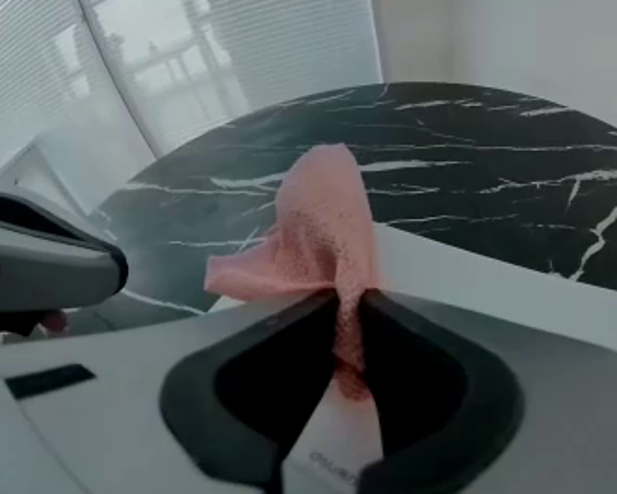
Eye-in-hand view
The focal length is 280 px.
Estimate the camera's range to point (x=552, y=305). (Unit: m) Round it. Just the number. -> 0.10
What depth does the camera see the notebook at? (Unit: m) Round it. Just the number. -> notebook not found
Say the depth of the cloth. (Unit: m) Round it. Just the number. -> 0.13
